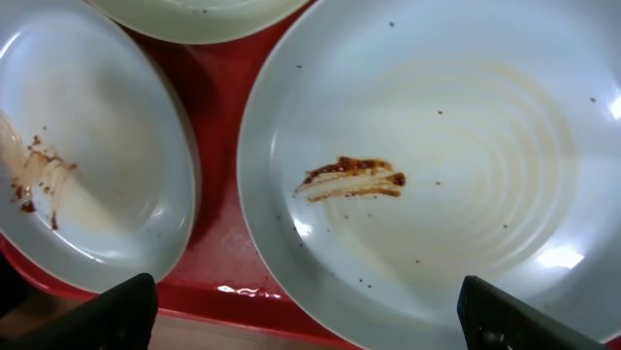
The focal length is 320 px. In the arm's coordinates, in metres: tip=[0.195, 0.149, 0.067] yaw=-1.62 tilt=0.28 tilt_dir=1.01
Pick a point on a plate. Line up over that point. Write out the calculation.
Plate: at (456, 91)
Where the gripper would land: (343, 199)
Error right in the image: about 0.048 m
Error up in the image: about 0.055 m
Image right, in the arm's axes = (cos(yaw), sin(yaw)) = (cos(-1.62), sin(-1.62)) = (-0.049, -0.999)
Image up, in the arm's axes = (-sin(yaw), cos(yaw)) = (0.999, -0.049)
Move = error right * image right + error up * image up = 0.048 * (-0.049, -0.999) + 0.055 * (0.999, -0.049) = (0.053, -0.051) m
New position = tip + move = (0.195, 0.149) + (0.053, -0.051) = (0.248, 0.098) m
Length of the move = sqrt(0.053^2 + (-0.051)^2) = 0.074 m
Lined up to begin with (within 0.02 m)? 0.074 >= 0.02, so no
